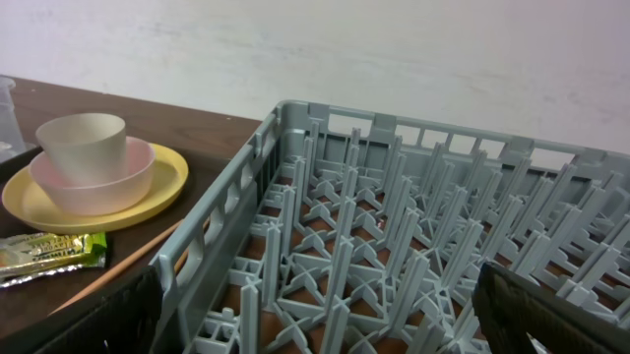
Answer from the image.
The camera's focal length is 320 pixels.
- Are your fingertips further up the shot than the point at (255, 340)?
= yes
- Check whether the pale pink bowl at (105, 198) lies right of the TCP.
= no
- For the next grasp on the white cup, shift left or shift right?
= left
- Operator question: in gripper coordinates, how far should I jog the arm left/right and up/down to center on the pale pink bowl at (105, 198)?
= left 8.4 in, down 3.3 in
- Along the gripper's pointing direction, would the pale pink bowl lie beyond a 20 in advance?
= no
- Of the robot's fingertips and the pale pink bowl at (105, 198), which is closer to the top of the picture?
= the pale pink bowl at (105, 198)
